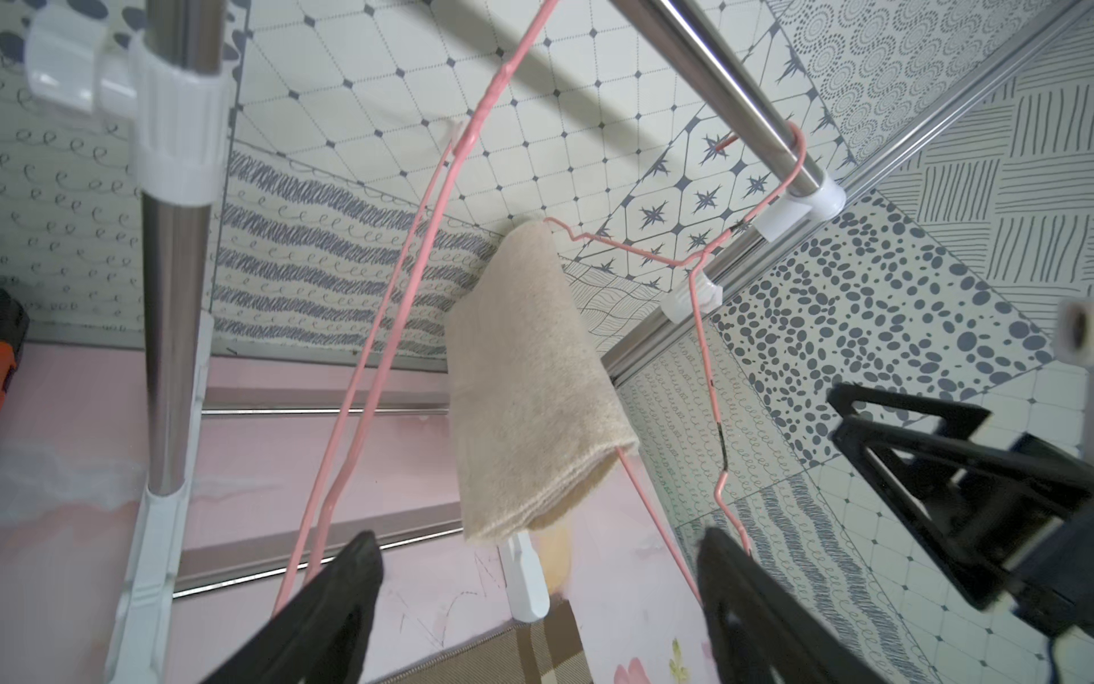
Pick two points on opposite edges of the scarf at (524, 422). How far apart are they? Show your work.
Actual span ≈ 28.3 cm
Edges: (470, 293), (563, 514)
Span in pixels = sqrt((563 - 470)^2 + (514 - 293)^2) = 240 px
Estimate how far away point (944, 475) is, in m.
0.191
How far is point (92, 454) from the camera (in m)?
0.355
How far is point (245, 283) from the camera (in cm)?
43.4
